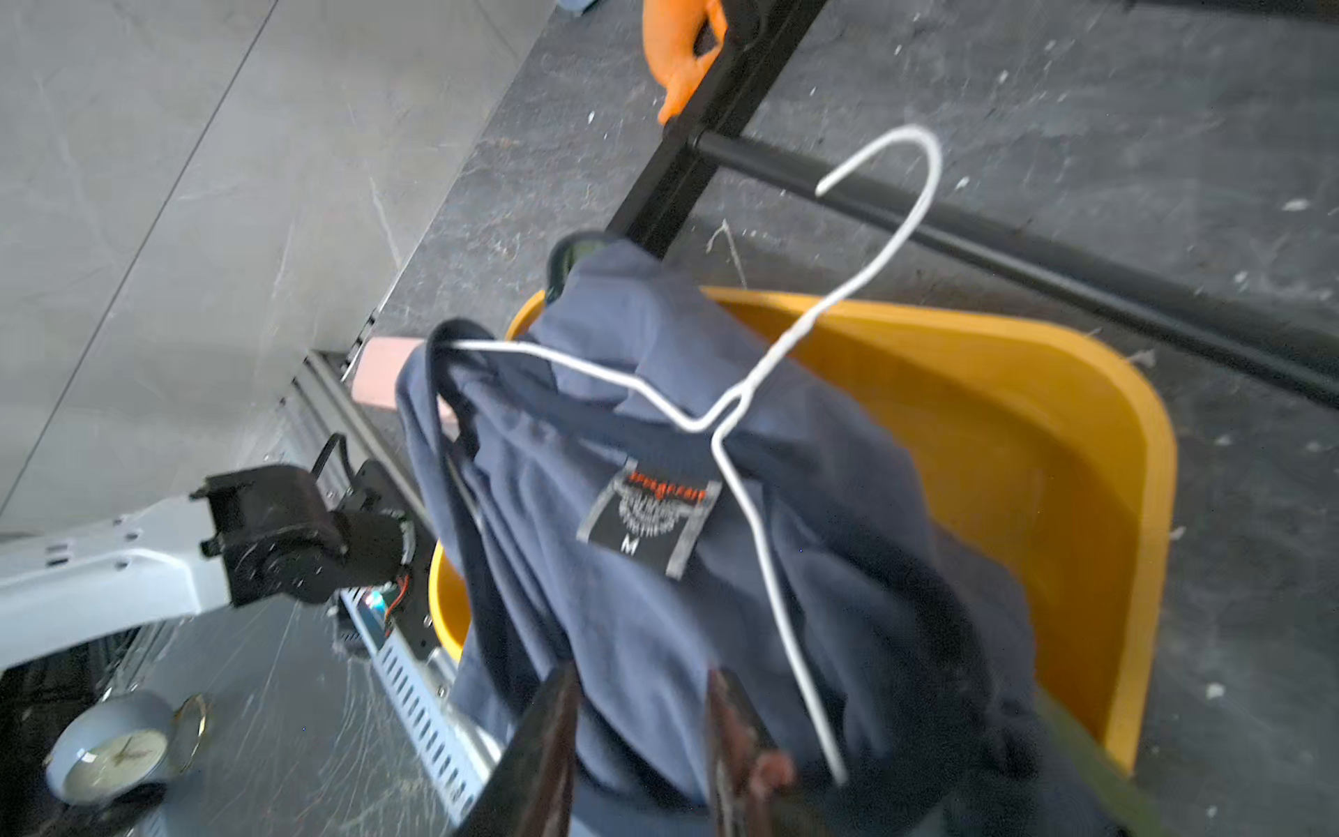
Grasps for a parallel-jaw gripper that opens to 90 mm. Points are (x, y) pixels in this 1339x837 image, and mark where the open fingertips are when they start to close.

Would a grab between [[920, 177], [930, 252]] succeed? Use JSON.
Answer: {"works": false, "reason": "finger_hits_object"}

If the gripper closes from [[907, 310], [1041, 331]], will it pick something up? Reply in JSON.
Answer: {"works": false, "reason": "misses"}

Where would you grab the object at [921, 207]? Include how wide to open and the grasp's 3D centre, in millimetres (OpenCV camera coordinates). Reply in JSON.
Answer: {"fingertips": [[898, 198], [958, 209]], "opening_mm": 29, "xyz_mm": [146, -104, 242]}

